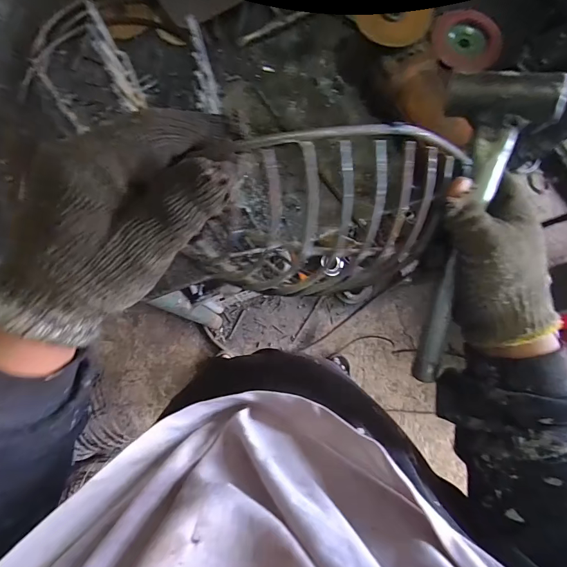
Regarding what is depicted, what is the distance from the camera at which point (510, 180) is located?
54.14 inches

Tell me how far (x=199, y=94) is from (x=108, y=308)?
10.84 inches

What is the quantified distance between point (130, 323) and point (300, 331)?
0.604m

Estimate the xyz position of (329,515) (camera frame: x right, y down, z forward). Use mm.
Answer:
(24, 120, 185)

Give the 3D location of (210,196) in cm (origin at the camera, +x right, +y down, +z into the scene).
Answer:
(-3.6, -4.3, 18.0)

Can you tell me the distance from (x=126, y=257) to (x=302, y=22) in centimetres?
46.0

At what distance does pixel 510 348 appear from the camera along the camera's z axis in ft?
0.840

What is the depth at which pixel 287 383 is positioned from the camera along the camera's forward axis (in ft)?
1.158

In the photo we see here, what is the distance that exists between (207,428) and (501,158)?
0.284 meters

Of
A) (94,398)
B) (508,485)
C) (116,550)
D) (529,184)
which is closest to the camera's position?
(116,550)

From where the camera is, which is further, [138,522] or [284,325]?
[284,325]

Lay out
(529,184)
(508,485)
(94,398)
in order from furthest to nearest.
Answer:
(529,184), (94,398), (508,485)

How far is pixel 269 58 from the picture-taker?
485 mm

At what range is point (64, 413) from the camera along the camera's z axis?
0.230 meters

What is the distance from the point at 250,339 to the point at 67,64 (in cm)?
96.2

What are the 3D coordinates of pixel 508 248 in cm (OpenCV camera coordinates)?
(15.1, -2.4, 23.7)

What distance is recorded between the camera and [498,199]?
1426 millimetres

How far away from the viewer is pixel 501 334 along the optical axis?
0.847 ft

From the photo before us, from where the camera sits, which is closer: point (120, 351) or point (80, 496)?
point (80, 496)

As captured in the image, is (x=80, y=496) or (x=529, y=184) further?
(x=529, y=184)

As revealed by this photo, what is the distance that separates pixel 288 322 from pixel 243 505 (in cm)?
112.3

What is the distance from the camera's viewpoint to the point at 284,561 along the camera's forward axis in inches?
6.39

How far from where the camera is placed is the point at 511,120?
23.9cm
